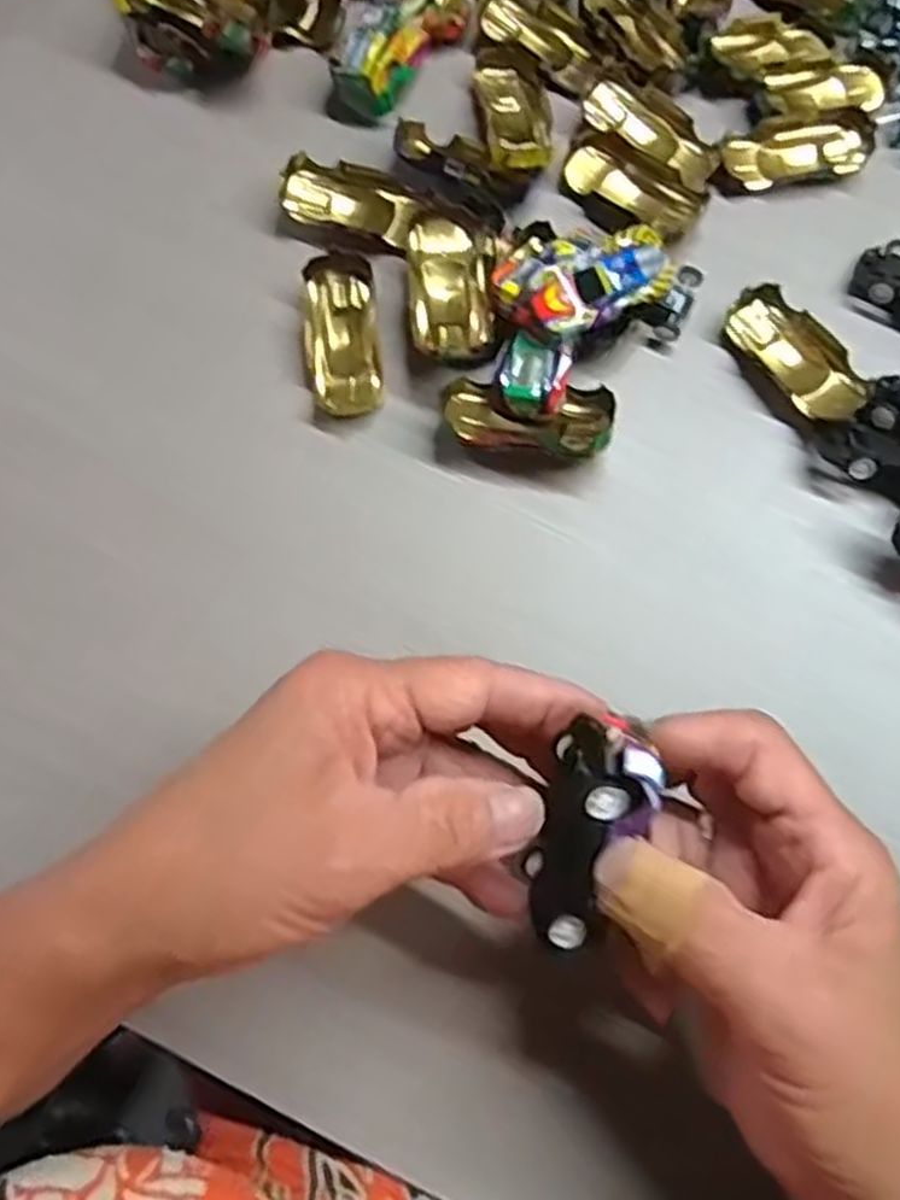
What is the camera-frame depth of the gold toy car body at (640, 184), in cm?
38.7
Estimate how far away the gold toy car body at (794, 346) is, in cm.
36.0
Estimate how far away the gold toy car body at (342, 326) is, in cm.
35.5
